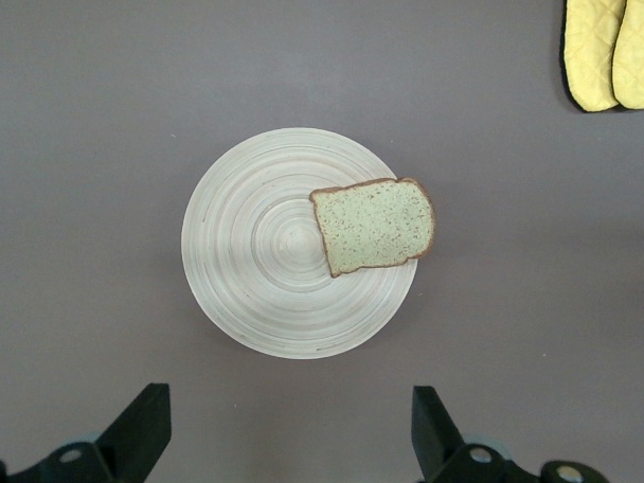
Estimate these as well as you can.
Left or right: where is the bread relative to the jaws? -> right
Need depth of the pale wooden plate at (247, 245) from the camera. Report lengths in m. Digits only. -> 0.541
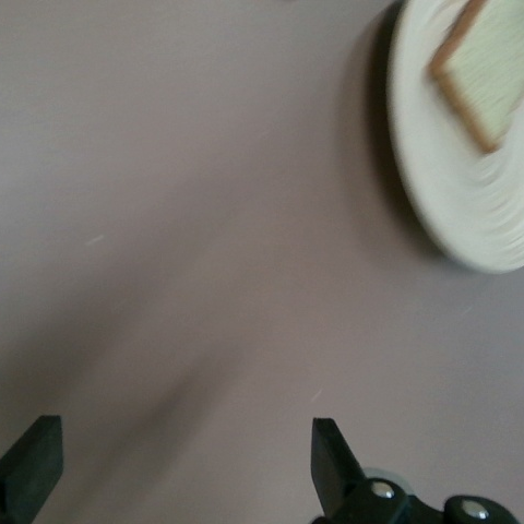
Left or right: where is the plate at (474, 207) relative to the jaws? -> right
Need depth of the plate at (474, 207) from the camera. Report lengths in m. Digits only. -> 0.391
